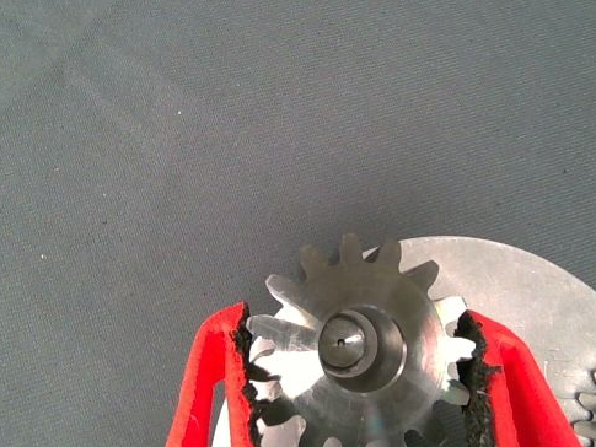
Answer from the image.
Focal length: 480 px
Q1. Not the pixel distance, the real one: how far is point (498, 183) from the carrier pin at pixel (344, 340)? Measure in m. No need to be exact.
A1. About 0.09 metres.

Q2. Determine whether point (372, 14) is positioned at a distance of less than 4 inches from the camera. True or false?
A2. false

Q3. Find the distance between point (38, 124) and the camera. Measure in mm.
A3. It's 143 millimetres away.

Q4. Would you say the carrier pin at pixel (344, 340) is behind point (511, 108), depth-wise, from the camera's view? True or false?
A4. false

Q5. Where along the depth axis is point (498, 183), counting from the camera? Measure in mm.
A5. Roughly 151 millimetres from the viewpoint.

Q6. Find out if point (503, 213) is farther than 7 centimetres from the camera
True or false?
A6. true

